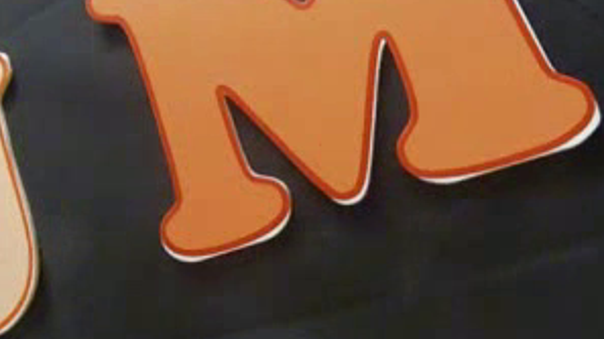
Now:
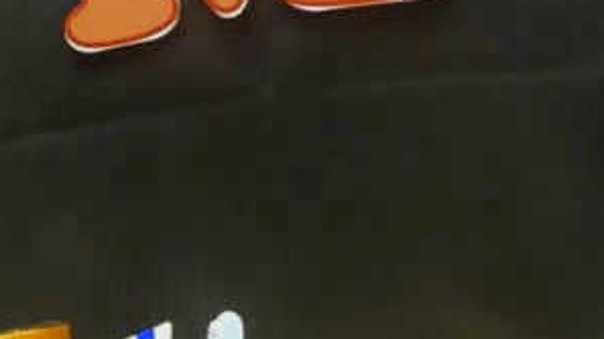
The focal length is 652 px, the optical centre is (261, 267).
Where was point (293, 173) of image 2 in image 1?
out of view
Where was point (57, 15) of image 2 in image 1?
[150, 218]
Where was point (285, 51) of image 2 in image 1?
[423, 233]
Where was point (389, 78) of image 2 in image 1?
[551, 246]
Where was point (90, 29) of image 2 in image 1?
[190, 234]
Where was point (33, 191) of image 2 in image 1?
out of view
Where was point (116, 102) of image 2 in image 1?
[235, 313]
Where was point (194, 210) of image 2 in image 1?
out of view
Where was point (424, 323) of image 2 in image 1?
out of view
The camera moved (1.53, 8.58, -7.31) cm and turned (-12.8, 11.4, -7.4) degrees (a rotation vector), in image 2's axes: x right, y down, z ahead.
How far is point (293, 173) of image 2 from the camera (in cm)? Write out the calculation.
Match in image 1: out of view, so can't triangulate
Estimated depth ~ 56.1 cm
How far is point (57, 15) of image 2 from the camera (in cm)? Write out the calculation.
Match in image 1: (150, 218)
Lens distortion: too large to triangulate
Estimated depth ~ 54.6 cm
